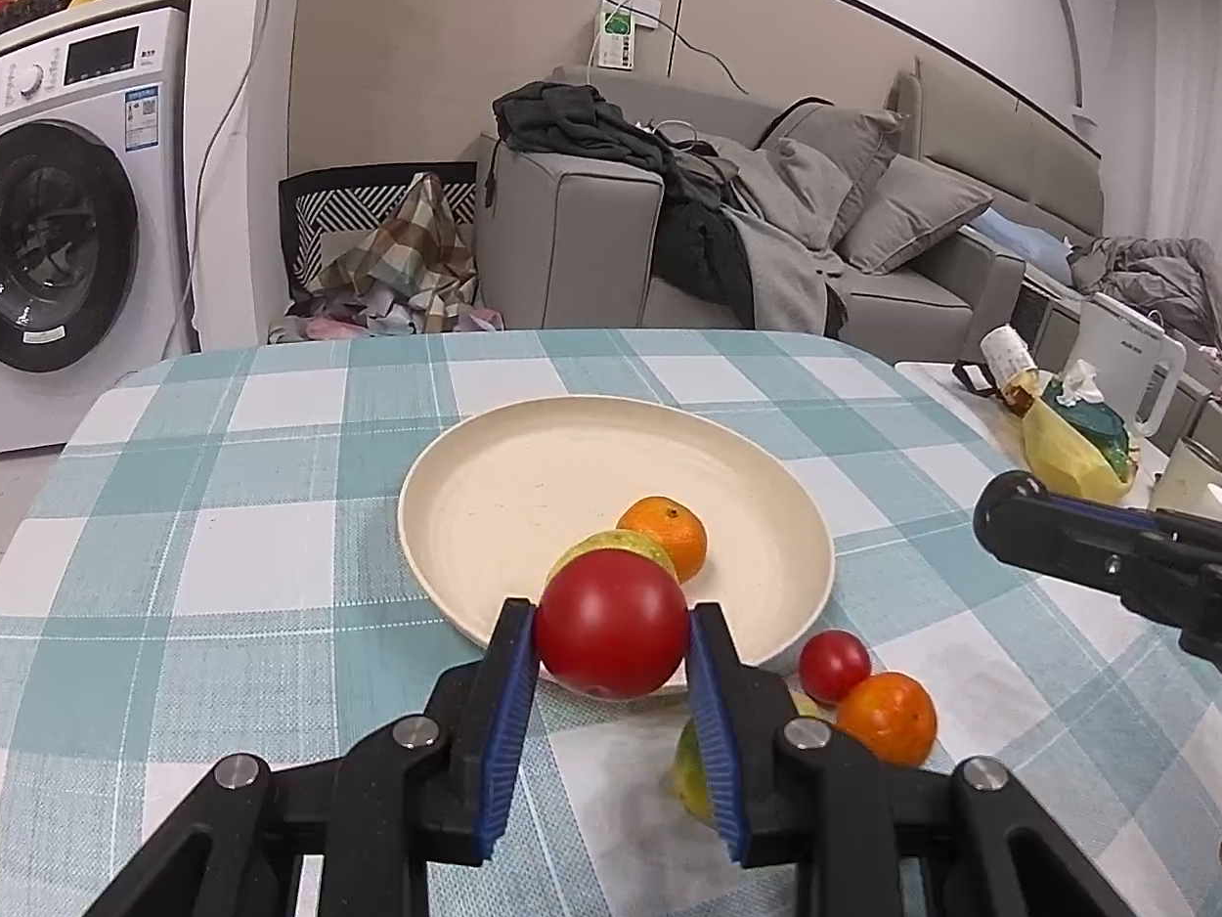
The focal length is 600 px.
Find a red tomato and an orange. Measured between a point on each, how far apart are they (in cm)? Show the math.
Red tomato: at (614, 614), depth: about 10.9 cm
Orange: at (668, 521), depth: about 24.8 cm
Gap across the image: about 2.3 cm
Depth gap = 24.8 - 10.9 = 13.9 cm
Straight-line distance = sqrt(gap across the image^2 + depth gap^2) = sqrt(2.3^2 + 13.9^2) = 14.1 cm
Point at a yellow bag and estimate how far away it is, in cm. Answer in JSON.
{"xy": [1065, 459], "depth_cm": 54.2}
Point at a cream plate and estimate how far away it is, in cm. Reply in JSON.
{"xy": [510, 486], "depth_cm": 30.4}
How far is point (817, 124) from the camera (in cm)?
128.6
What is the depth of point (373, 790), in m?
0.065
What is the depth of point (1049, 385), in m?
0.679
